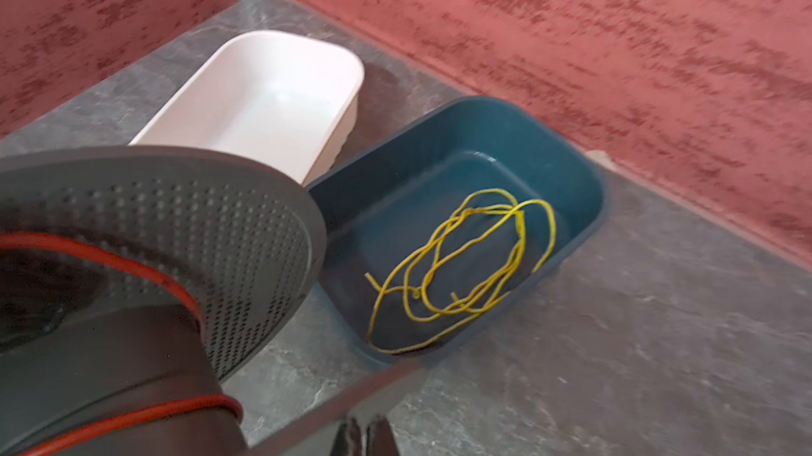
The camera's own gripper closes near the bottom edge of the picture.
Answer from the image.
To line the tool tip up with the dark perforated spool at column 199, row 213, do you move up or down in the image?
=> up
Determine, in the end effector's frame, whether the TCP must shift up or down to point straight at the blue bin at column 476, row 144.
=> down
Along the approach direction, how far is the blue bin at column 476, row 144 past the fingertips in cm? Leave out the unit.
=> 35.6
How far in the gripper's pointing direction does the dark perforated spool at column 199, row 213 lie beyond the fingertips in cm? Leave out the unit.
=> 4.6
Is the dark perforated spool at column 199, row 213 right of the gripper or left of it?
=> left
